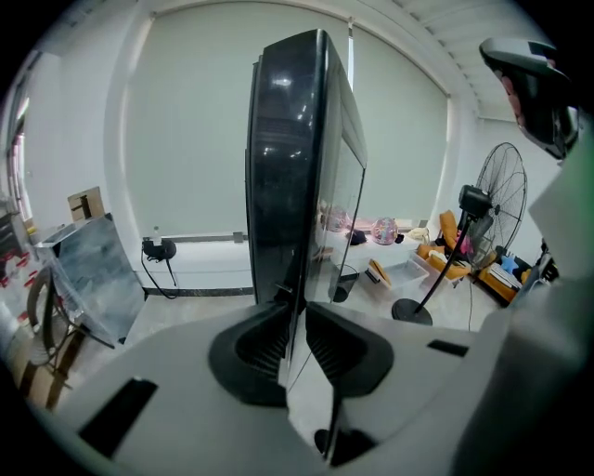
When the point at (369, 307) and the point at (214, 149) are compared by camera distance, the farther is the point at (369, 307).
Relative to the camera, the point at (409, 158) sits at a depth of 1.130 m.
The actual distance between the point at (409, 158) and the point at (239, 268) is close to 1.938 m.
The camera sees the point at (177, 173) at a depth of 0.739 m.
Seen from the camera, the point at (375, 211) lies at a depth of 1.299 m.
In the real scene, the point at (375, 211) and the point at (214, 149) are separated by 1.479 m, point to point.
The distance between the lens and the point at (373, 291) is 1.091 m.
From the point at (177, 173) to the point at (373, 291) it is 1.793 m.
